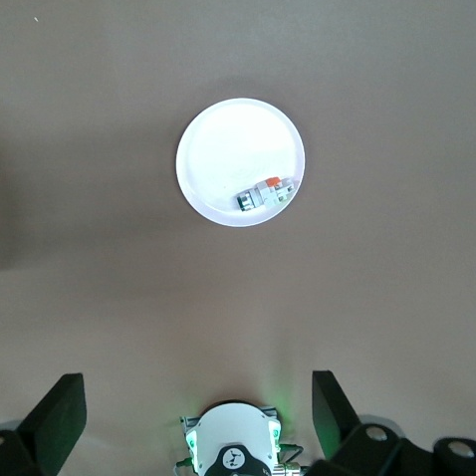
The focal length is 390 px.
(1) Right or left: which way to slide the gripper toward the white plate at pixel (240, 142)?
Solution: Right
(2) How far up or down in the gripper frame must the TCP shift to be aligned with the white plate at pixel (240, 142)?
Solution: Up 15.1 centimetres
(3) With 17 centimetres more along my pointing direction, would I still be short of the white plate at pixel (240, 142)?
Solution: Yep
